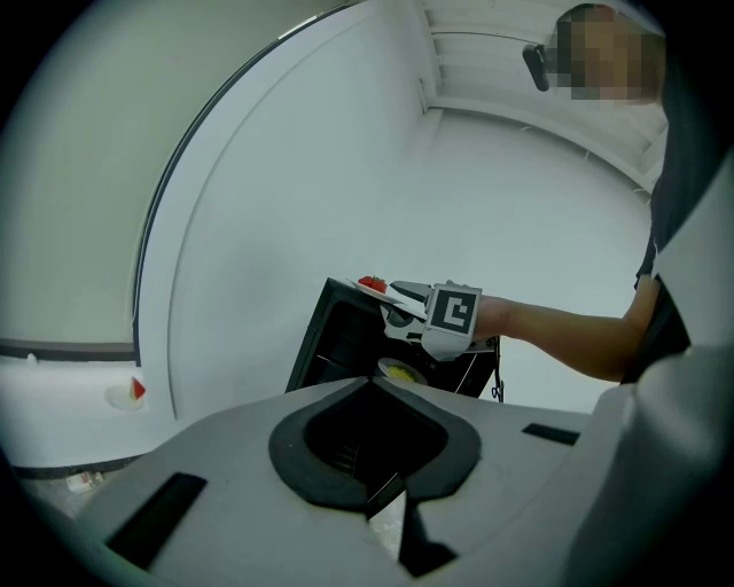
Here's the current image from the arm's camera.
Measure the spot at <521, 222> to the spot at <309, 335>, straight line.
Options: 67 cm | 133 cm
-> 133 cm
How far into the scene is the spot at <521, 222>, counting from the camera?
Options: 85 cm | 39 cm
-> 85 cm
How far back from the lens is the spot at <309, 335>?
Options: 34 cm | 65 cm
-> 34 cm
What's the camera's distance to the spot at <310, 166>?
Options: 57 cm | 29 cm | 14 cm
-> 57 cm
